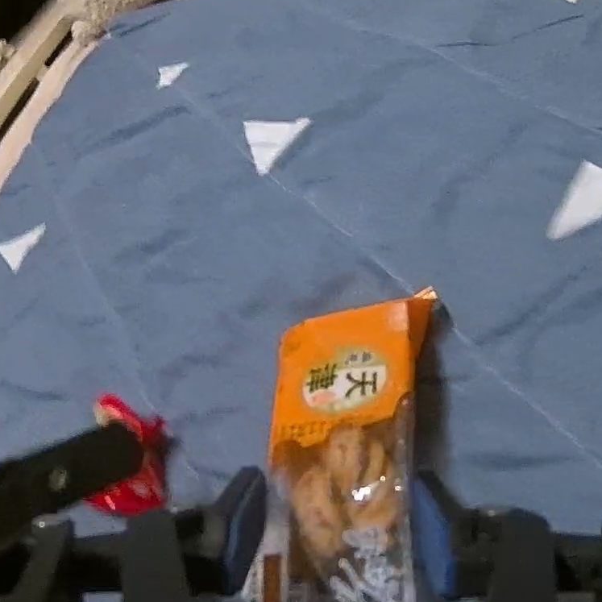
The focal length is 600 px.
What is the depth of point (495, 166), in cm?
23.7
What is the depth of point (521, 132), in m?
0.24
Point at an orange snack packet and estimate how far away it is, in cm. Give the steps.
Pixel: (342, 397)
Opposite edges: (269, 454), (412, 464)
Span in pixels = √((412 - 269)² + (464 - 454)²) = 143 px
True span ≈ 3.4 cm
Depth = focal length × true span / span in pixels = 600 × 3.4 / 143 = 14.3 cm
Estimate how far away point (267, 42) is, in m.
0.35
